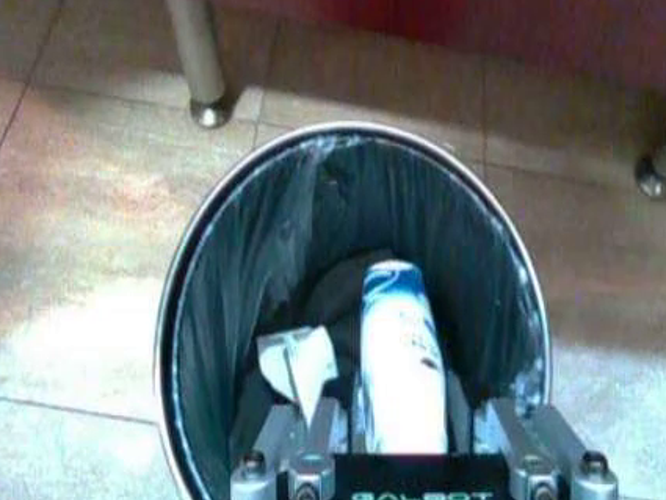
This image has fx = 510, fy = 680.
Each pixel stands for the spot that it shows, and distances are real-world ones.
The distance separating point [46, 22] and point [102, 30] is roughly 7.8 cm.
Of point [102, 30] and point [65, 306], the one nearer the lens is point [65, 306].
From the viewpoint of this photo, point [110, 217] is 65.0 cm away.
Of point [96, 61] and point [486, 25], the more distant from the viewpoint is point [96, 61].
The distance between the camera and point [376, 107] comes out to 71.8 cm.
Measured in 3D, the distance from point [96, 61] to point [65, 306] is 27.2 cm.
